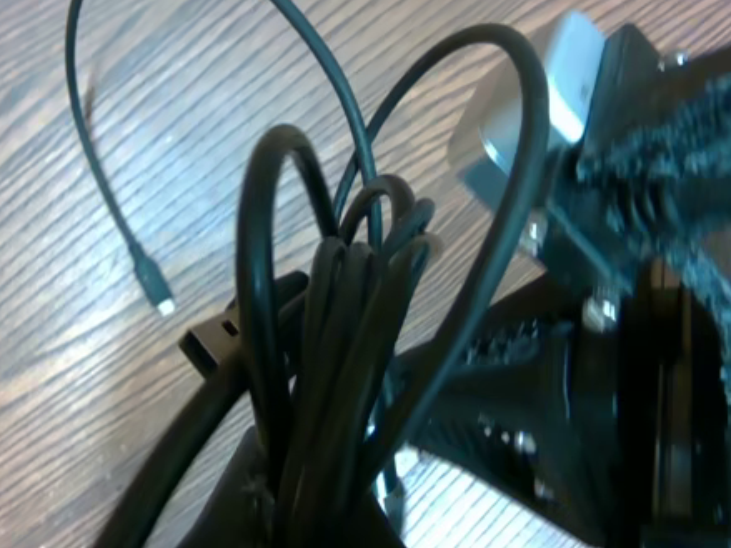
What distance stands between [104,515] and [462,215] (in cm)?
26.0

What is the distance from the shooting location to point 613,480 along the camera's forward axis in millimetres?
126

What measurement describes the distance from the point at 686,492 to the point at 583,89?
0.241ft

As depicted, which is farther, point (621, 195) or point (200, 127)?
point (200, 127)

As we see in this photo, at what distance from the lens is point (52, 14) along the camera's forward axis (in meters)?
0.27

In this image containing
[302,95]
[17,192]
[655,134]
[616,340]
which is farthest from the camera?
[302,95]

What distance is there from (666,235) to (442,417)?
0.298ft

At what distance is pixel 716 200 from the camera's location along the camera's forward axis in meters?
0.09

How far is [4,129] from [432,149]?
0.24 m

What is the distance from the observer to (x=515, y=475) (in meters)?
0.16

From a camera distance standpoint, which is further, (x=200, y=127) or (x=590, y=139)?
(x=200, y=127)

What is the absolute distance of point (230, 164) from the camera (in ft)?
0.96

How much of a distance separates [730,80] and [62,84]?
11.42 inches

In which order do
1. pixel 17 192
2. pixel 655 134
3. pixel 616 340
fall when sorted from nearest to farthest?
1. pixel 655 134
2. pixel 616 340
3. pixel 17 192

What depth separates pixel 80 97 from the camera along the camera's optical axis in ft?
0.89

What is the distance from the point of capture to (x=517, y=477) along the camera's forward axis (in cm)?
16.1

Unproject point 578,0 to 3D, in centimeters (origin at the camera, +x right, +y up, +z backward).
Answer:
(13.4, 17.3, -35.5)

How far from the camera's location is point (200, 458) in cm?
28.8

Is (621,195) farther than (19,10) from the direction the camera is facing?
No

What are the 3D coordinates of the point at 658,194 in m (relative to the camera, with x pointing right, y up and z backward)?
(0.043, 0.012, -0.085)

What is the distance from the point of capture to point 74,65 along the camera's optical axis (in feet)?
0.89

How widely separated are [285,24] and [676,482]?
0.29 metres

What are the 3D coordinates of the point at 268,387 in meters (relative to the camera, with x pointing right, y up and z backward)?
(-0.016, -0.018, -0.085)
